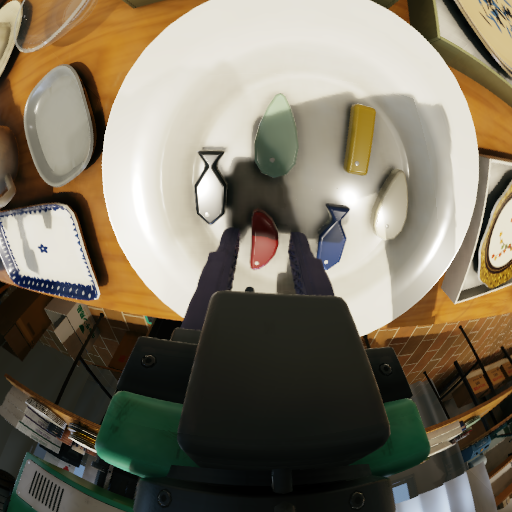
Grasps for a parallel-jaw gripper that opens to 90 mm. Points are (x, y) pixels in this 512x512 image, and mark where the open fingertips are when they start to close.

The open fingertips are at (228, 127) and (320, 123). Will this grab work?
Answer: Yes

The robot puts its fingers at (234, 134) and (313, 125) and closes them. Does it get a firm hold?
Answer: Yes

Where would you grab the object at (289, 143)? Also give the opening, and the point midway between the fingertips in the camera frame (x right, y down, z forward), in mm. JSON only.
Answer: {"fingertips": [[237, 136], [313, 137]], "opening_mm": 49, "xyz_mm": [13, -77, 136]}

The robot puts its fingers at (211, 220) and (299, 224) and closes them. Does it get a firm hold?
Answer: No

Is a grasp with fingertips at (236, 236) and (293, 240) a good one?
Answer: Yes

